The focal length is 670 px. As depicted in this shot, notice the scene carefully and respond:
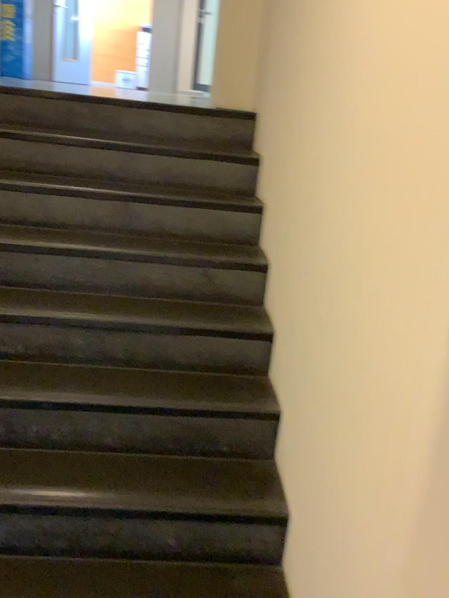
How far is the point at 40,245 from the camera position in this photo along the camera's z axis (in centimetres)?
245

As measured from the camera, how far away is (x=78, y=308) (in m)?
2.29

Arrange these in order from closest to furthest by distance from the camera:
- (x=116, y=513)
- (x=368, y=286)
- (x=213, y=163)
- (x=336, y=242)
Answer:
(x=368, y=286) → (x=336, y=242) → (x=116, y=513) → (x=213, y=163)

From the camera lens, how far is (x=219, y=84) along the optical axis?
3322 mm

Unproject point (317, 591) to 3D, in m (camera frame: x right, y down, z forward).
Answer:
(0.20, 0.63, 1.44)

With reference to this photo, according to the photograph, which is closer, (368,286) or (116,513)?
(368,286)

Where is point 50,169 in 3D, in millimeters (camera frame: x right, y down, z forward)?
(-724, -536, 2771)

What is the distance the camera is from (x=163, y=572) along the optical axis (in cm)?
179

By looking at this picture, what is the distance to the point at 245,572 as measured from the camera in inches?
71.6

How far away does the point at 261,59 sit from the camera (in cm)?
303

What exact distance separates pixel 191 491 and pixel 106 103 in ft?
6.34

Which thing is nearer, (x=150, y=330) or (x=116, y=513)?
(x=116, y=513)

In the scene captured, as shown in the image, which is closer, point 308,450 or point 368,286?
point 368,286

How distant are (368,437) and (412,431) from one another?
217mm

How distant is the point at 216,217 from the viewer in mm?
2760

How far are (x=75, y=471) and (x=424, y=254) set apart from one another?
1.27 metres

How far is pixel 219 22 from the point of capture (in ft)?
10.7

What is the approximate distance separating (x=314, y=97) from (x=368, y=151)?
0.58 meters

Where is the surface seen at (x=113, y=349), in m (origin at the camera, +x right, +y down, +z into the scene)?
(-0.37, 0.17, 2.20)

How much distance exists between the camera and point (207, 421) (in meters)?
2.03

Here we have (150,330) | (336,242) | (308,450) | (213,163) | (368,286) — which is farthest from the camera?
(213,163)

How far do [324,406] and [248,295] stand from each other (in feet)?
3.23

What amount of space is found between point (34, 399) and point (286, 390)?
75cm
